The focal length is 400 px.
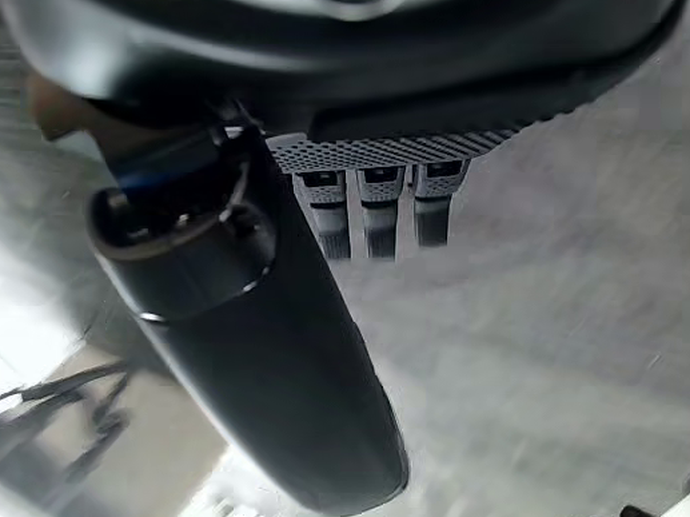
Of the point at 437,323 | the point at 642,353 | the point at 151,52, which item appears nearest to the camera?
the point at 151,52

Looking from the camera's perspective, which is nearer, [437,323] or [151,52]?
[151,52]

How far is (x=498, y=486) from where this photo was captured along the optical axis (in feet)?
3.713

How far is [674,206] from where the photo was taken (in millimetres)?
584

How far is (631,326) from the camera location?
70.5 cm

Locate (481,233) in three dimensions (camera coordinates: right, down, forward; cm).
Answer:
(24.8, -4.5, 74.5)

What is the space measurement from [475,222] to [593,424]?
534mm

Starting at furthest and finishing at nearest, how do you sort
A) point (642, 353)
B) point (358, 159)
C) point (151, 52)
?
point (642, 353) > point (358, 159) > point (151, 52)

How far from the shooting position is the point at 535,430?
946mm

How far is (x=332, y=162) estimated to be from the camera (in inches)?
3.43

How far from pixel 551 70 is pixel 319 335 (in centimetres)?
5.6

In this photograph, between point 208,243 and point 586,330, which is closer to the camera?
point 208,243

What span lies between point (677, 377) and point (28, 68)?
5.220ft

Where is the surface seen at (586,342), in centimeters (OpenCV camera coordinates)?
(46.1, 16.2, 76.4)

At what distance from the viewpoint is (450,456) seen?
116.1cm

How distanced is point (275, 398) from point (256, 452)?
17mm

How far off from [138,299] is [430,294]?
84.0cm

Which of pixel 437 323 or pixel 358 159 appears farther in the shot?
pixel 437 323

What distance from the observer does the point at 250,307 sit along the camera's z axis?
70 millimetres

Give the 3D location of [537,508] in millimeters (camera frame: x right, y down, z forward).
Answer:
(549, 714, 1100)

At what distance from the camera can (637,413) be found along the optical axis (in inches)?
31.16

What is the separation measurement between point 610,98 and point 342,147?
614mm

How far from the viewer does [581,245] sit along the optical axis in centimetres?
67.2
